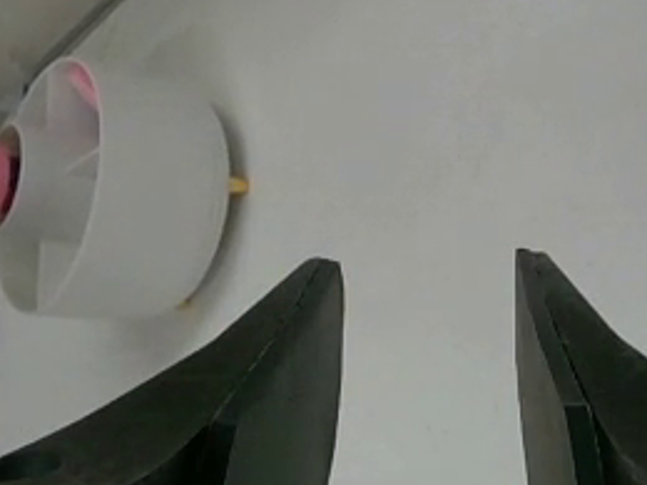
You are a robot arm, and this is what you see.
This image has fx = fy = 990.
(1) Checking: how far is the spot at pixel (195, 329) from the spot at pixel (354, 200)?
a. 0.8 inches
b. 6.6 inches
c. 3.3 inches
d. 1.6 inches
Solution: b
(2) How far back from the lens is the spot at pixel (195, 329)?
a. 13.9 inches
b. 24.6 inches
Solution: b
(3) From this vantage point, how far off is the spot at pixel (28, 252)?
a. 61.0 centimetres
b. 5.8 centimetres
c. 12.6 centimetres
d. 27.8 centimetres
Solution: a
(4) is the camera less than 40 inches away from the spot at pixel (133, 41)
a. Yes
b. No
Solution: a
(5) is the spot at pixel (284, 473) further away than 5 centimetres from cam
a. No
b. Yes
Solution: b
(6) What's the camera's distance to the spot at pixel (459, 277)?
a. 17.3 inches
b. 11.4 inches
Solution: a
